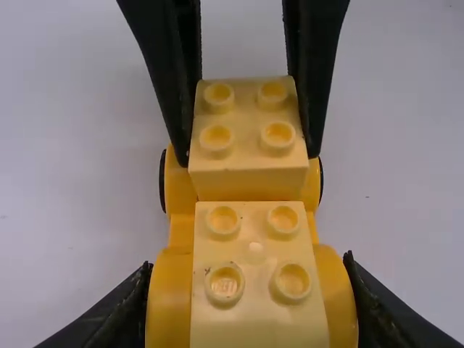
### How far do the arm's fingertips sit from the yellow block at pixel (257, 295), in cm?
Approximately 2.9 cm.

